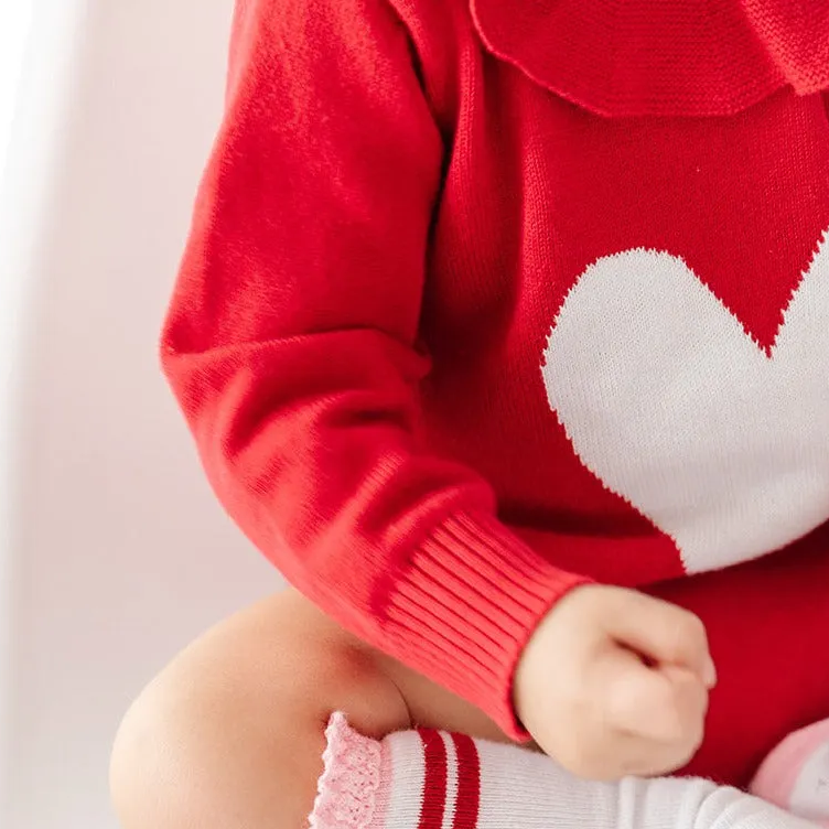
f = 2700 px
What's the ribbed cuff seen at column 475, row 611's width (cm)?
5.7
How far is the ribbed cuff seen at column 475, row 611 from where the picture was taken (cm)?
77.2
